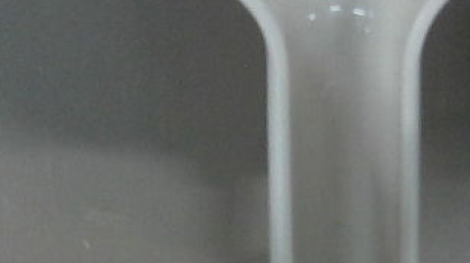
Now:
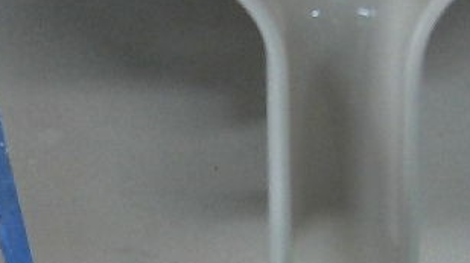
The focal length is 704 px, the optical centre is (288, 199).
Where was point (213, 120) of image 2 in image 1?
out of view
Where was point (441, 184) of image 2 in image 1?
out of view
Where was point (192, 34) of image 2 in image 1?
out of view
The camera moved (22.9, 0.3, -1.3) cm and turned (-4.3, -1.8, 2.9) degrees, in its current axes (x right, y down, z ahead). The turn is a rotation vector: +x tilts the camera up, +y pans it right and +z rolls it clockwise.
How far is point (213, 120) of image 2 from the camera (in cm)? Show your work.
In image 1: out of view, so can't triangulate
Depth by eye ≈ 23.0 cm
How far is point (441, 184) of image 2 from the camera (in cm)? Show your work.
In image 1: out of view, so can't triangulate
Depth by eye ≈ 24.0 cm
